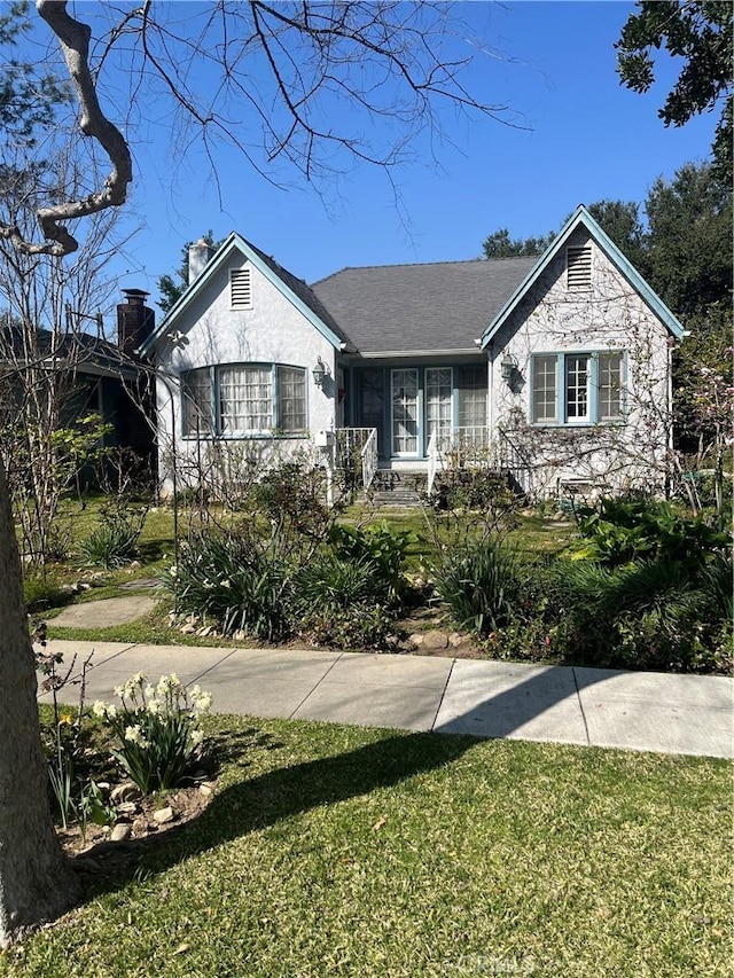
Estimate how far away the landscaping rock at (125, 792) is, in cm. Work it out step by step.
Edges: (110, 799), (138, 790)
Actual size: about 16.0 cm
Size in pixels = sqrt((138 - 110)^2 + (799 - 790)^2) = 29 px
Focal length: about 700 px
Distance = focal length * actual size / size in pixels = 700 * 16.0 / 29 = 386.2 cm
